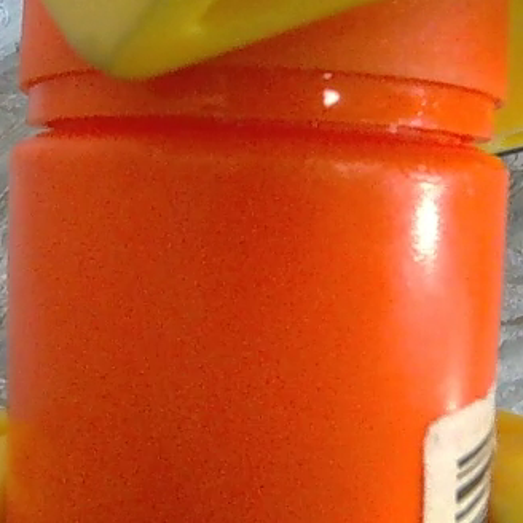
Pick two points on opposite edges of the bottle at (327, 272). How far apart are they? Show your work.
Physical size ~ 4.5 cm
Edges: (8, 272), (501, 272)
Apparent size = 501 - 8 = 493 px
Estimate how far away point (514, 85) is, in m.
0.090
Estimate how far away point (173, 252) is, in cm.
4.7
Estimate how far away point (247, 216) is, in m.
0.046
